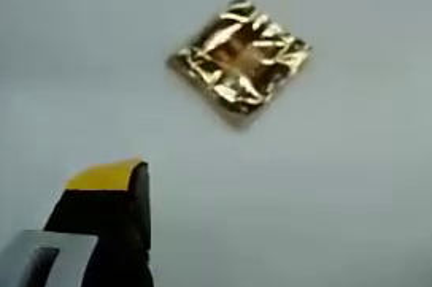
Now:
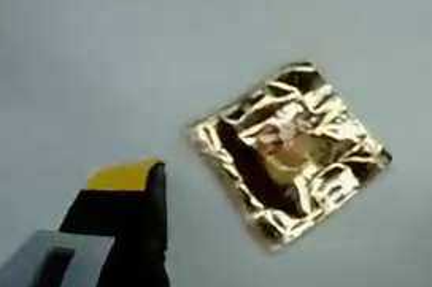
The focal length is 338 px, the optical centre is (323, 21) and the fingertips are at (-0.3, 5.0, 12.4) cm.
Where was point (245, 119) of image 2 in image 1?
[207, 43]
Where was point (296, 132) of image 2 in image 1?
[244, 45]
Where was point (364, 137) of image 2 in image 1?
[293, 40]
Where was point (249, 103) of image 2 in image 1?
[208, 32]
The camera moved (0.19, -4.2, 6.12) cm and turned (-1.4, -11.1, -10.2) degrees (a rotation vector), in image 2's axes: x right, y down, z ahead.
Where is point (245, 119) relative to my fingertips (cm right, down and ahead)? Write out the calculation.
Match in image 1: (207, 43)
Lens distortion: small
Without the rotation = (207, 43) rotated by (1.4, 11.1, 10.2) degrees = (275, 20)
Shift in y = 20 - 119 = -99 px
Pixels from centre = 20 - 21 = -1 px
Depth = (focal length · move down - pixels from centre · move ahead) / shift = (338 · (-4.2) - (-1) · 6.12) / (-99) = (-1419.6 - (-6.12)) / (-99) = -1413.48 / (-99) = 14.3 cm
Right of the camera ≈ -3.5 cm
Down from the camera ≈ 4.4 cm
From the fingertips = (right, down, depth) - fingertips = (-3.5, 4.4, 14.3) - (-0.3, 5.0, 12.4) = (-3.2, -0.6, 1.9) cm
Would closing now pinch that exact spot? no
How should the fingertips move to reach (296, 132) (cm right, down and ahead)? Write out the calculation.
Match in image 1: (244, 45)
Lens distortion: small
Without the rotation = (244, 45) rotated by (1.4, 11.1, 10.2) degrees = (308, 28)
Shift in y = 28 - 132 = -104 px
Pixels from centre = 28 - 21 = 7 px
Depth = (focal length · move down - pixels from centre · move ahead) / shift = (338 · (-4.2) - 7 · 6.12) / (-104) = (-1419.6 - 42.84) / (-104) = -1462.44 / (-104) = 14.1 cm
Right of the camera ≈ -1.2 cm
Down from the camera ≈ 4.8 cm
From the fingertips = (right, down, depth) - fingertips = (-1.2, 4.8, 14.1) - (-0.3, 5.0, 12.4) = (-0.9, -0.2, 1.7) cm
Would closing now pinch that exact spot? no
